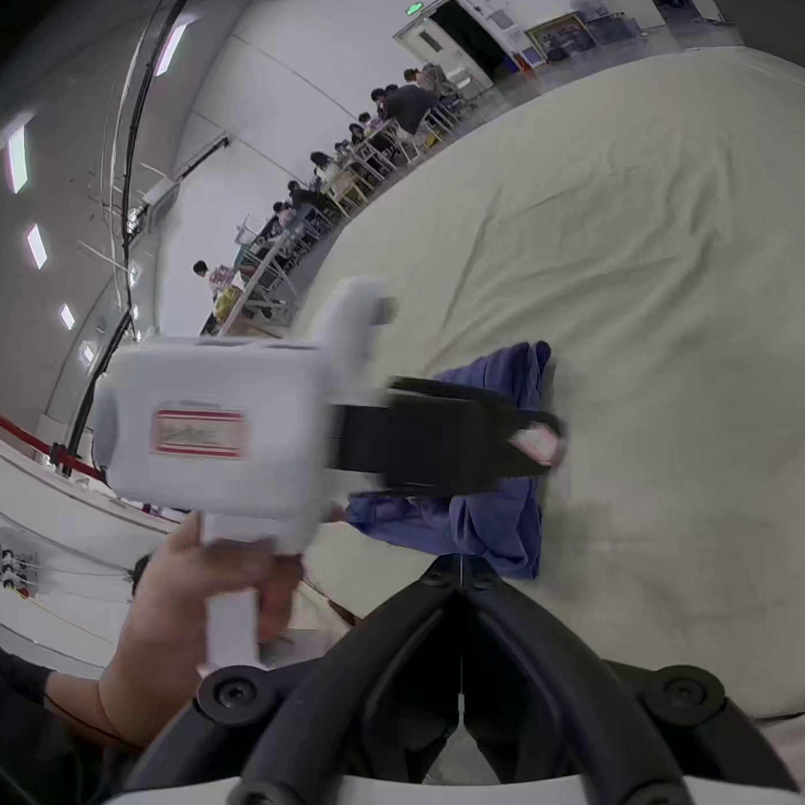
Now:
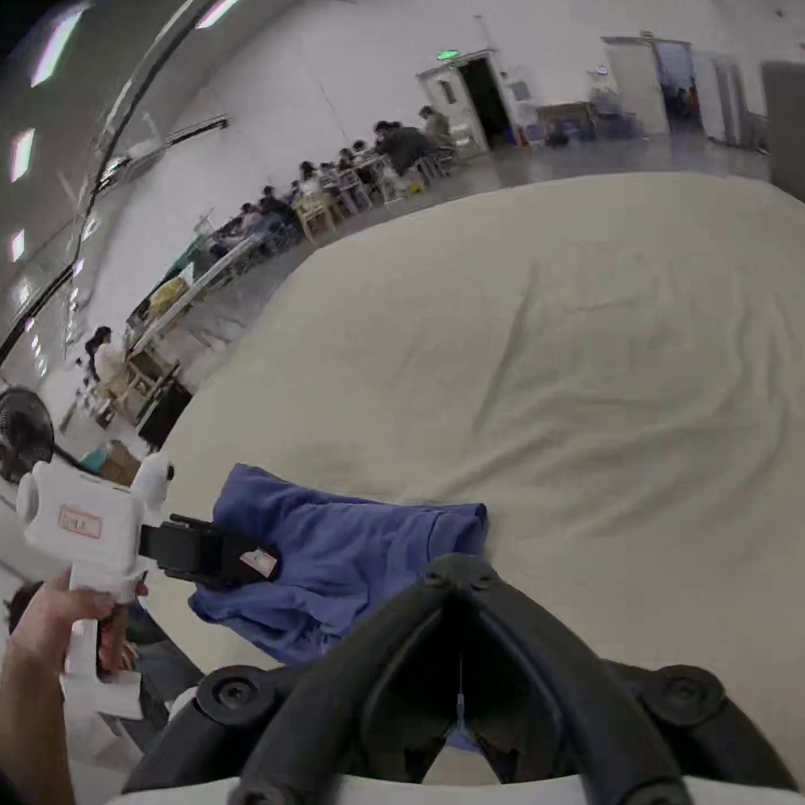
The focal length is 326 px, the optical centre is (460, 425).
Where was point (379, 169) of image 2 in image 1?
[392, 133]
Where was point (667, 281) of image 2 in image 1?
[607, 161]
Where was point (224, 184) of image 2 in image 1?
[248, 194]
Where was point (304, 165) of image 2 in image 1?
[315, 156]
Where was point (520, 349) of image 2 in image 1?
[480, 256]
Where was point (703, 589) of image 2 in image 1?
[609, 407]
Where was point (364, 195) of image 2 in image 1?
[386, 161]
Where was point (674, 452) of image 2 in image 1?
[588, 298]
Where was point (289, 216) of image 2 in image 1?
[322, 202]
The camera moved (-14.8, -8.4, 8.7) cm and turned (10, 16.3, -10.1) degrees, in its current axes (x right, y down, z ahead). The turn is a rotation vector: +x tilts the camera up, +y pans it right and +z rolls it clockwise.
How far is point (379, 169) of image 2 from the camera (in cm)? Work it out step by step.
Match in image 1: (392, 133)
Lens distortion: too large to triangulate
Depth ≈ 369.1 cm
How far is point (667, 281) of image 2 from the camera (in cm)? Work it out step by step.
Match in image 1: (607, 161)
Lens distortion: too large to triangulate
Depth ≈ 41.1 cm
